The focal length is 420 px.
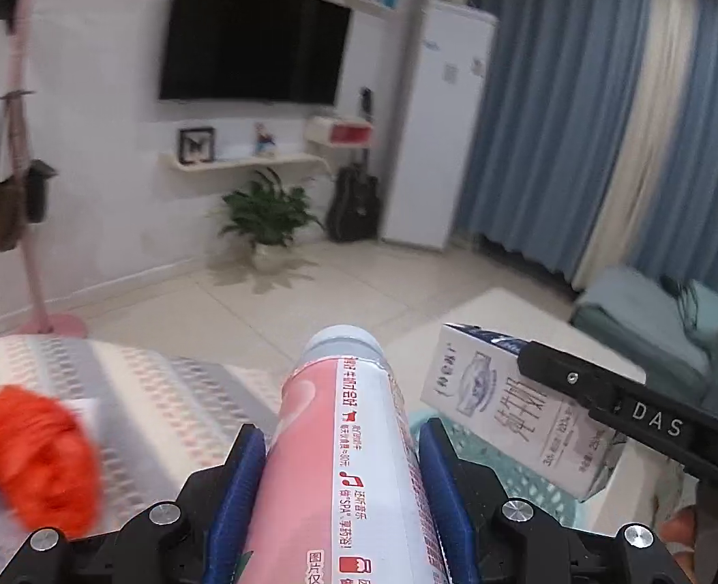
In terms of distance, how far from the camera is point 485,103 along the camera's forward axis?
2673 millimetres

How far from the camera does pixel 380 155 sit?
2847 millimetres

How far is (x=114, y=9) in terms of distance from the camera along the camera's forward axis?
1214 millimetres

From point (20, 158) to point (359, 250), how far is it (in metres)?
2.066

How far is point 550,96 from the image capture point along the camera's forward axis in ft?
7.748

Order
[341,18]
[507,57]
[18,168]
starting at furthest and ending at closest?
[507,57], [341,18], [18,168]

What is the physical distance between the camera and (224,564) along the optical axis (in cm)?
6.7

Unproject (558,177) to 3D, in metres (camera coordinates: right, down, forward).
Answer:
(1.307, -0.772, 2.485)

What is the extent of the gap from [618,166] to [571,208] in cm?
44.2

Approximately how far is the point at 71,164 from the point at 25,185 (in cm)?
35.7

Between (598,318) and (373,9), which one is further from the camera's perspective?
(373,9)

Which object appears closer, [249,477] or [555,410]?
[249,477]

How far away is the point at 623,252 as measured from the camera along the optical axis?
2.311 meters

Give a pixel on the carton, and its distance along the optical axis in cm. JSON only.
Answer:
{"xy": [521, 410], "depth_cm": 20.2}

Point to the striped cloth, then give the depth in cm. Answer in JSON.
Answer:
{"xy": [153, 396], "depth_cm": 35.9}

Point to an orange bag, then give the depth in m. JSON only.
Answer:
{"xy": [24, 458], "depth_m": 0.195}

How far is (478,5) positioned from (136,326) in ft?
9.905

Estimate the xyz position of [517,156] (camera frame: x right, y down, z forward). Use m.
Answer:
(1.078, -0.935, 2.624)

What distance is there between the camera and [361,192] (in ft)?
8.975

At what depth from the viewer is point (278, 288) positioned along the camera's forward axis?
2.129 metres
